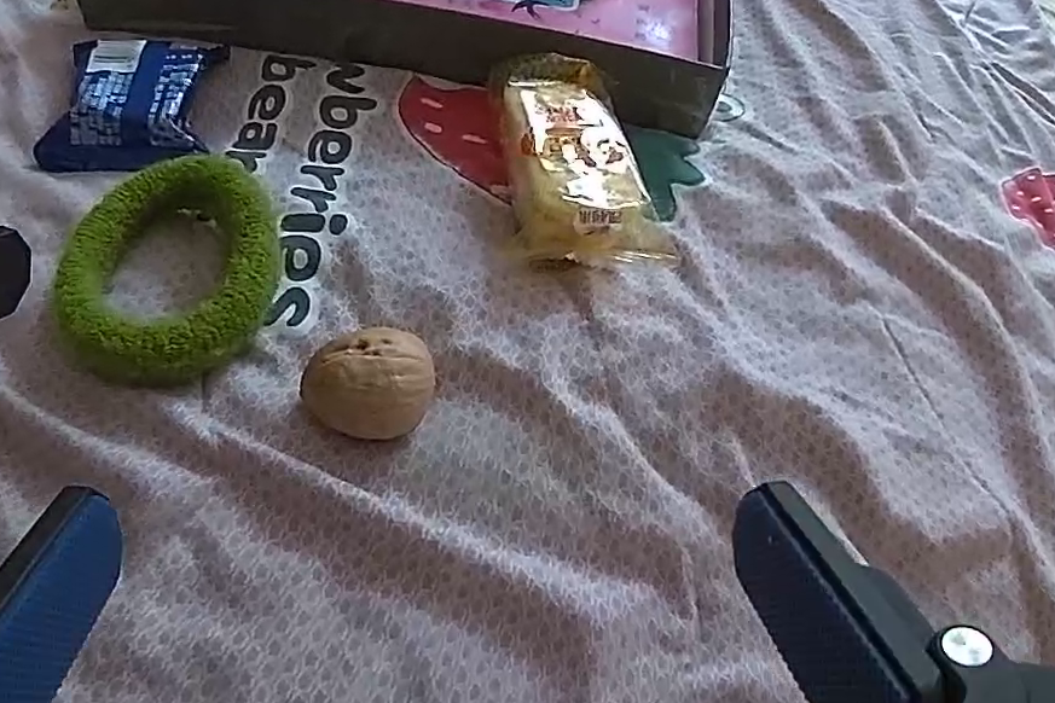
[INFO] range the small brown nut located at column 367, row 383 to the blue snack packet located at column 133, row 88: 166 millimeters.
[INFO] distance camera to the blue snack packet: 269 millimeters.
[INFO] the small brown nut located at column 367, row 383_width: 35 millimeters.
